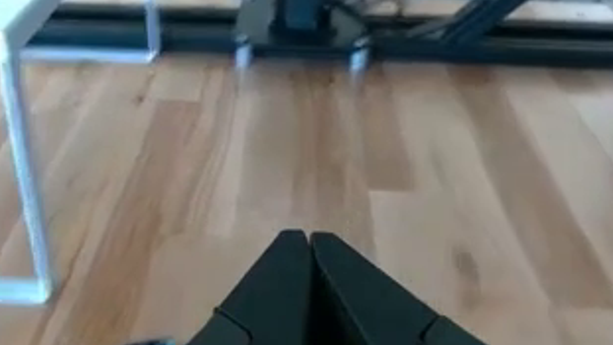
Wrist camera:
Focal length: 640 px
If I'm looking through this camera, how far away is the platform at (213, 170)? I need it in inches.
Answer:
17.7 inches
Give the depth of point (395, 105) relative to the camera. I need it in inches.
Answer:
21.3 inches
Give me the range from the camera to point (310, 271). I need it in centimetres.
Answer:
8.8 centimetres
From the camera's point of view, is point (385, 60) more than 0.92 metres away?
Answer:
no
